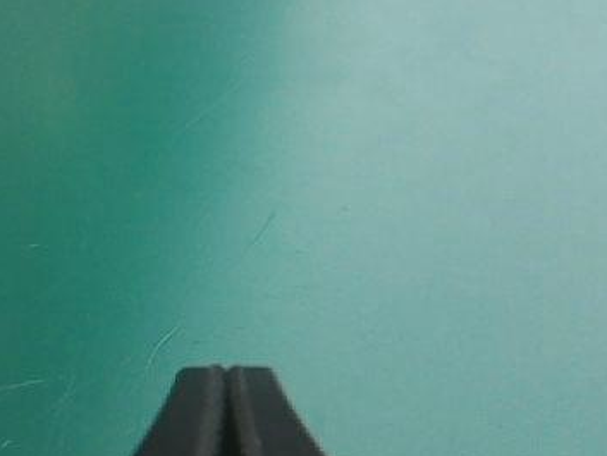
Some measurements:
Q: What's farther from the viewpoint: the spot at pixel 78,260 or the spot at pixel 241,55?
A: spot at pixel 241,55
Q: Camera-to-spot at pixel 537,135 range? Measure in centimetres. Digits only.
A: 46.5
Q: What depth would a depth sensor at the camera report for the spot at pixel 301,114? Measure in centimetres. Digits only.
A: 46.8
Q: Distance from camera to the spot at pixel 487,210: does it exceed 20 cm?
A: yes
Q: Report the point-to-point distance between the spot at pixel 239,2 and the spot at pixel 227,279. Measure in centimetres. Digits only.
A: 25.0
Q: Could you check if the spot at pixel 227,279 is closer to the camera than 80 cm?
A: yes
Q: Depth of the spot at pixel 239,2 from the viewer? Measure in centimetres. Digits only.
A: 55.5
